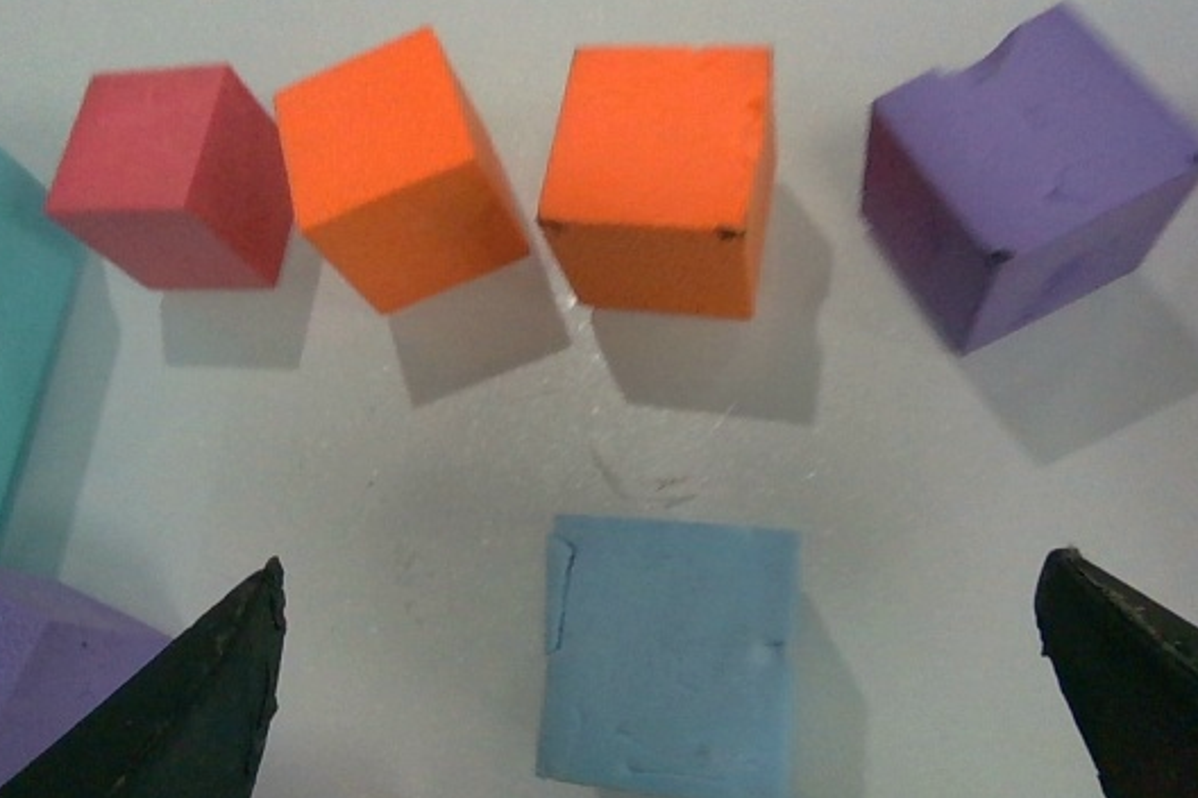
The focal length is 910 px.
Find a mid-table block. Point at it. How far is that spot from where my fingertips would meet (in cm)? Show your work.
Where the fingertips would meet: pixel (619, 581), depth ≈ 10.0 cm
Mid-table block: pixel (672, 660), depth ≈ 20.4 cm
Ahead = object depth − fingertip depth = 20.4 − 10.0 = 10.4 cm
Right of the fingertips ≈ 2.0 cm
Down from the fingertips ≈ 4.1 cm
Distance = √(ahead² + right² + down²) = √(10.4² + 2.0² + 4.1²) = 11.4 cm
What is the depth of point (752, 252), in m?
0.268
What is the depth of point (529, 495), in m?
0.298
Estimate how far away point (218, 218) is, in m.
0.319
